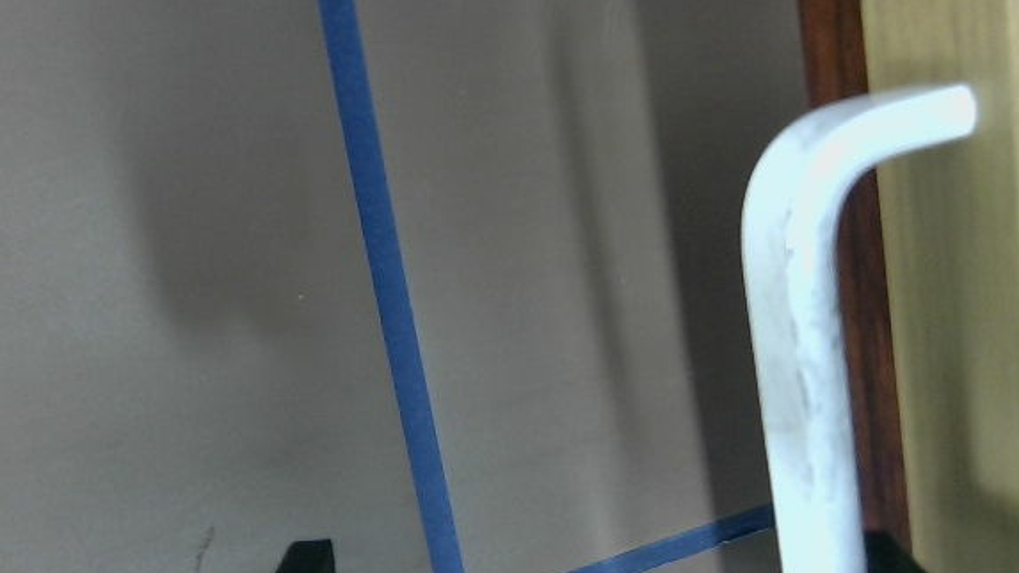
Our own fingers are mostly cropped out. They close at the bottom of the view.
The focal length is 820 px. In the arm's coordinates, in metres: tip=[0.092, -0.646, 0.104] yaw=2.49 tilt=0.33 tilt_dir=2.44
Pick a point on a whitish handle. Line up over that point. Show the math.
Whitish handle: at (810, 166)
Where the gripper would land: (449, 400)
Error right in the image ≈ 0.025 m
Error up in the image ≈ 0.074 m
Image right, in the arm's axes = (cos(yaw), sin(yaw)) = (cos(2.49), sin(2.49)) = (-0.795, 0.606)
Image up, in the arm's axes = (-sin(yaw), cos(yaw)) = (-0.606, -0.795)
Move = error right × image right + error up × image up = 0.025 × (-0.795, 0.606) + 0.074 × (-0.606, -0.795) = (-0.065, -0.044) m
Goal = tip + move = (0.092, -0.646) + (-0.065, -0.044) = (0.027, -0.690) m
Distance to move = √((-0.065)² + (-0.044)²) = 0.078 m
Lined up before the move (within 0.02 m)? 0.078 ≥ 0.02, so no
